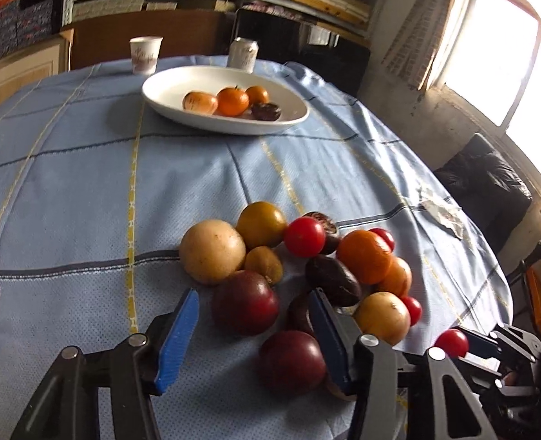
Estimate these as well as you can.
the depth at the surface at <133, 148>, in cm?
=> Roughly 23.0 cm.
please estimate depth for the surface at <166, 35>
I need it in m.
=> I'd say 0.891 m.
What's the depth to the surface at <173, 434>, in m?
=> About 0.083 m.
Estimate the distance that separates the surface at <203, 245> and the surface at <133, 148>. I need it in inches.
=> About 6.6 in apart.
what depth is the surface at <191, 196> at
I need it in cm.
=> Around 20.6 cm.
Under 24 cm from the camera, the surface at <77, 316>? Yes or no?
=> yes
